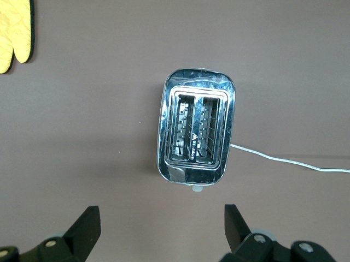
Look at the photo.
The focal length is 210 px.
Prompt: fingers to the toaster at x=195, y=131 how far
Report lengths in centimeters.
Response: It measures 30.0 centimeters.

